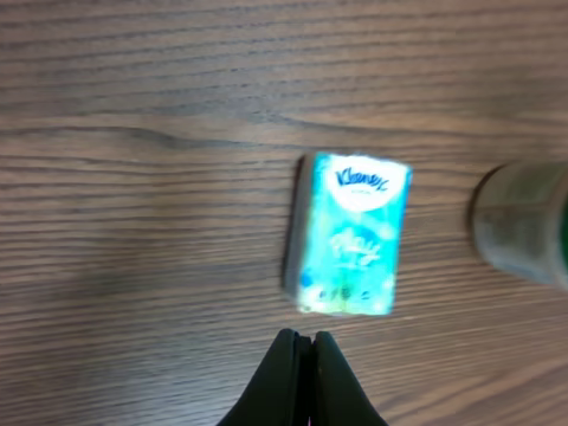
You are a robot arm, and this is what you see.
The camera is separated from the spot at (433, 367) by 23cm.
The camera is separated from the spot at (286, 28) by 19cm.
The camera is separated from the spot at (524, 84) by 22cm.
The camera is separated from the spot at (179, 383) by 20cm.
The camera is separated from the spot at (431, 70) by 21cm.
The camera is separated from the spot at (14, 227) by 17cm.
